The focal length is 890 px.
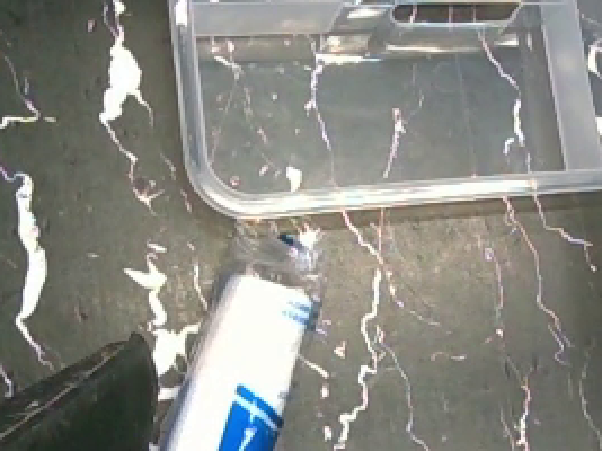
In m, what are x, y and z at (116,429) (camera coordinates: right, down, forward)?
(-0.027, 0.031, 0.135)

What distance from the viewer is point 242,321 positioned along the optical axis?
0.928ft

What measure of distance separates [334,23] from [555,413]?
16.7 centimetres

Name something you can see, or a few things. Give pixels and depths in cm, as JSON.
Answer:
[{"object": "tube", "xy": [231, 422], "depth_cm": 27.3}, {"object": "tray", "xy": [422, 5], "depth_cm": 34.1}]

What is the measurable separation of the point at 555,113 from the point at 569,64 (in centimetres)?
2.1

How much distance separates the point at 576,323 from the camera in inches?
13.01

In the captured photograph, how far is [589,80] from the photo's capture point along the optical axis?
347 mm

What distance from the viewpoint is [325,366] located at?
31.2cm

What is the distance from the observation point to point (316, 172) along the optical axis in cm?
32.5

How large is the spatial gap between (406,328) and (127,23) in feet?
0.482

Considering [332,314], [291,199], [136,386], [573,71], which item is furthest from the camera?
[573,71]

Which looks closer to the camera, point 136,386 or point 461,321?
point 136,386

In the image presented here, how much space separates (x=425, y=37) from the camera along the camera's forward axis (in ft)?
1.120

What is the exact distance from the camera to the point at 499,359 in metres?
0.323

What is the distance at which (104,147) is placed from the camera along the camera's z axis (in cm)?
31.4

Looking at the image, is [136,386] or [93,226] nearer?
[136,386]

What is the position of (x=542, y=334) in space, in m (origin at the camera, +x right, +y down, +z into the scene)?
(0.092, 0.042, 0.328)

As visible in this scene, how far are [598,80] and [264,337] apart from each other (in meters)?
0.177
